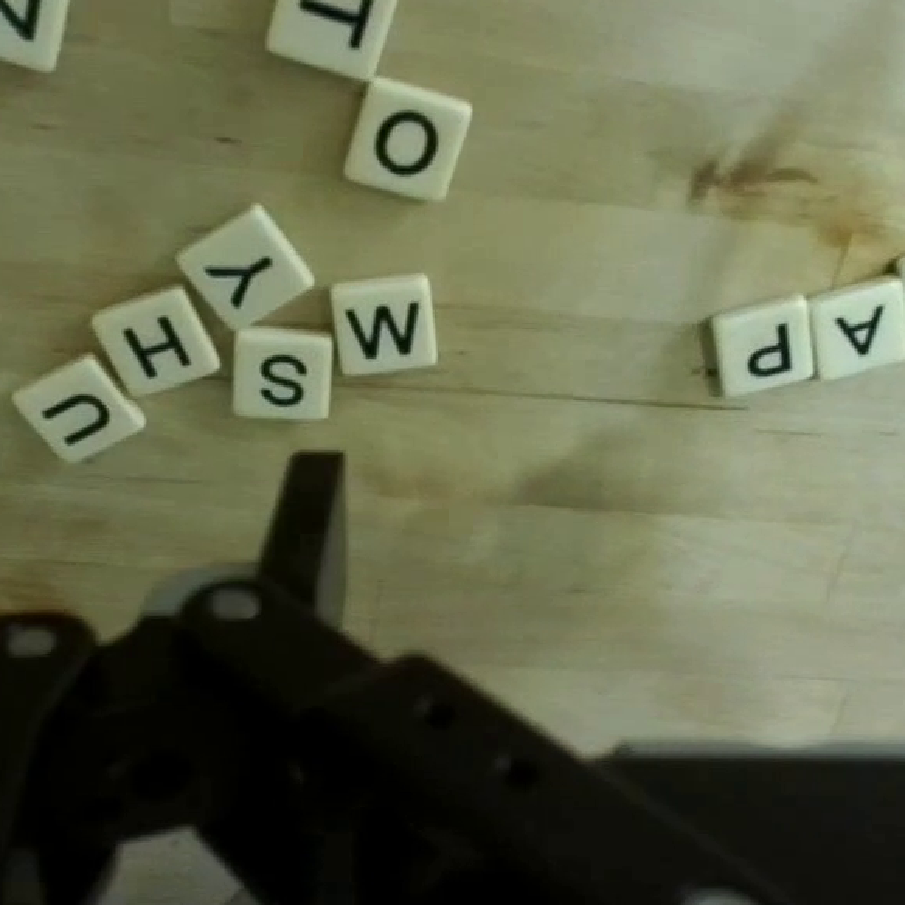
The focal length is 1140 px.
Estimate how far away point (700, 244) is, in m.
0.22
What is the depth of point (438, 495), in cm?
24.2
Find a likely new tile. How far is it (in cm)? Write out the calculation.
Position in the image: (413, 121)
Opposite edges: (393, 191), (423, 89)
Size in pixels = sqrt((423 - 393)^2 + (191 - 89)^2) = 106 px
True size ≈ 1.9 cm
Distance = focal length * true size / size in pixels = 1140 * 1.9 / 106 = 20.4 cm
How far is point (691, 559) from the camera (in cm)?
25.7
